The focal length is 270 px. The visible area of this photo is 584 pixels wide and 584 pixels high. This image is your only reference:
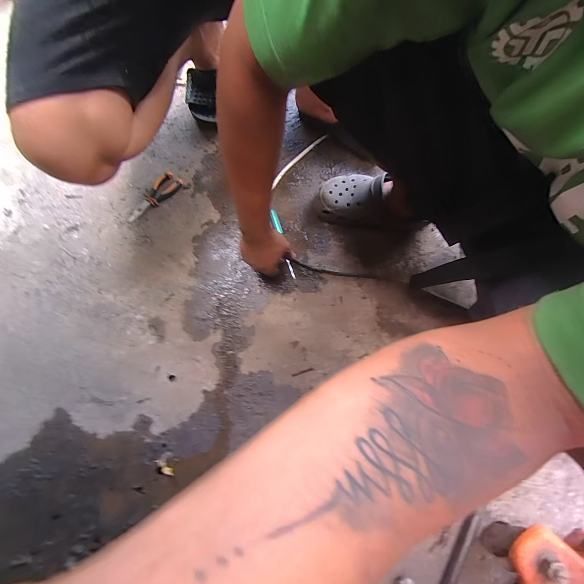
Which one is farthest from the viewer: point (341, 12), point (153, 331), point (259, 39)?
point (153, 331)

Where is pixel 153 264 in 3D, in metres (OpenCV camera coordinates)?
(-0.309, -0.063, 0.593)

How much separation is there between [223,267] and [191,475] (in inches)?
15.78

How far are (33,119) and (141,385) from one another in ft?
1.509

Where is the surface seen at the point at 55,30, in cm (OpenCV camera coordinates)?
(-32.9, -36.4, 36.9)

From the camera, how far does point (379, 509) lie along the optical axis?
9.5 cm

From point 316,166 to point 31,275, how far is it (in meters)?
0.701

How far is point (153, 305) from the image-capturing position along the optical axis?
572 millimetres

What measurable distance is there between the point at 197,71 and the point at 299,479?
84.5 centimetres

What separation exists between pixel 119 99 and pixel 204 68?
32.0 cm

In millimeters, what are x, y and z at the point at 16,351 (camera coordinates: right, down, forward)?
(-562, 121, 544)

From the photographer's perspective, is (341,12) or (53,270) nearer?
(341,12)

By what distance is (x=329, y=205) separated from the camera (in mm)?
576

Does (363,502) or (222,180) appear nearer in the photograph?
(363,502)

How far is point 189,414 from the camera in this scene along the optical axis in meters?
0.511

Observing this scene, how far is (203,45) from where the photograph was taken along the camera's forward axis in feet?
1.893

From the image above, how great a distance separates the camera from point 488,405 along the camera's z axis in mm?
130

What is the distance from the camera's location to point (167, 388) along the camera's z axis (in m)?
0.525

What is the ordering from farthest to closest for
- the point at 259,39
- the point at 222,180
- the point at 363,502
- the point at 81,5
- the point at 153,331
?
the point at 222,180
the point at 153,331
the point at 81,5
the point at 259,39
the point at 363,502

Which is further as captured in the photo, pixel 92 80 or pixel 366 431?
pixel 92 80

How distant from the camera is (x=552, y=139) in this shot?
17.3 centimetres

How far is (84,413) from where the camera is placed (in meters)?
0.511

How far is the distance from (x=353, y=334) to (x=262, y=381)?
0.675 feet
